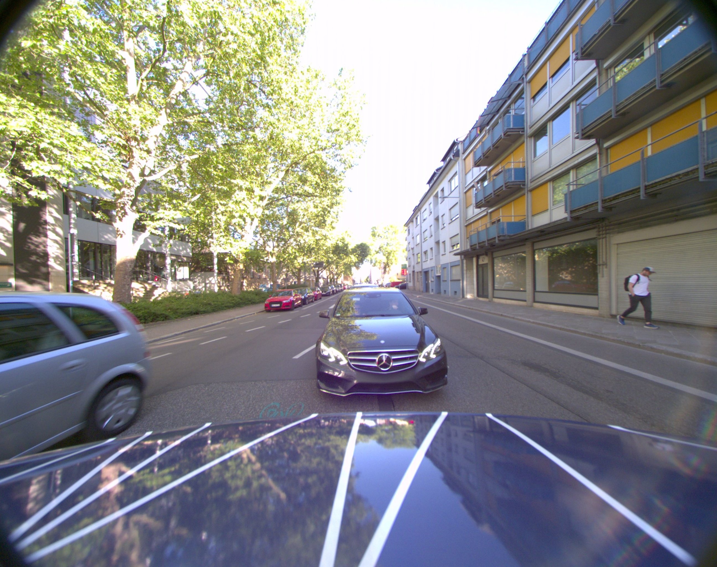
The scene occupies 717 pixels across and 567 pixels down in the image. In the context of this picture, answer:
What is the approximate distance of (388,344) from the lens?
11.0ft

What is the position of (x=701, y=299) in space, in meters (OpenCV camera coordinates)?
(8.83, 0.34, 6.51)

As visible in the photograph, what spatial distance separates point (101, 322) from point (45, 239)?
693 inches

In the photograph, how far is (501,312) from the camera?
41.2 feet

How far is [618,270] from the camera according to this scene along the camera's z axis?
28.2 ft

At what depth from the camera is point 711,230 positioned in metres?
6.29

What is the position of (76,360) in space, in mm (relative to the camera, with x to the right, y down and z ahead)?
(-2746, 715, 2441)

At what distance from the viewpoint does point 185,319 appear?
12.3 metres

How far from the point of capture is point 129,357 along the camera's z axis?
115 inches

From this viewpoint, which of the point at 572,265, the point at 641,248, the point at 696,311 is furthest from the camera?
the point at 572,265

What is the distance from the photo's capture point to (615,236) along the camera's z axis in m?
8.64

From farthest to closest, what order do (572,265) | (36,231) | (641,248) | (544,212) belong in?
1. (572,265)
2. (36,231)
3. (544,212)
4. (641,248)

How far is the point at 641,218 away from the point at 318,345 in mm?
10573

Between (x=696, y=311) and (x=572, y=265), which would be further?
(x=572, y=265)

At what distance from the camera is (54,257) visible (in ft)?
44.9

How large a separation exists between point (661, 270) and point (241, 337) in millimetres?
13192

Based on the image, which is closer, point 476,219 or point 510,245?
point 510,245

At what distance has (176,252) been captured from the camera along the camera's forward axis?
29.2m

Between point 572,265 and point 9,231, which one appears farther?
point 572,265

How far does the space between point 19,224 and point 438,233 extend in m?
30.4

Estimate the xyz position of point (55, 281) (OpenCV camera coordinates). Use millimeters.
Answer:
(-16586, -265, 13710)

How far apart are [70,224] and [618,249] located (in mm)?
27533

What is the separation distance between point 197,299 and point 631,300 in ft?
63.4
